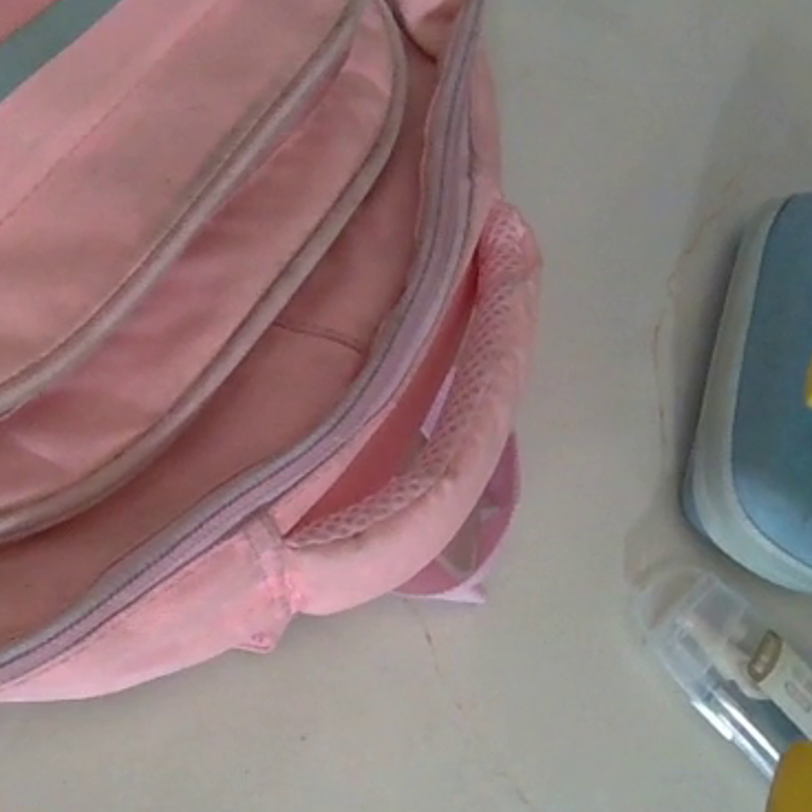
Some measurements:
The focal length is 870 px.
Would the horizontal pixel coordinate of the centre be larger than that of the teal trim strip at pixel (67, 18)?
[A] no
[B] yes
B
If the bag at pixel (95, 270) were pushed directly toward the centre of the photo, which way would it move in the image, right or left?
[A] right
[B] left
A
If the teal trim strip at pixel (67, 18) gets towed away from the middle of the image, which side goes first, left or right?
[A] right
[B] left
B
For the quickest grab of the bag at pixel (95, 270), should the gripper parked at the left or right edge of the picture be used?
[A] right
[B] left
B
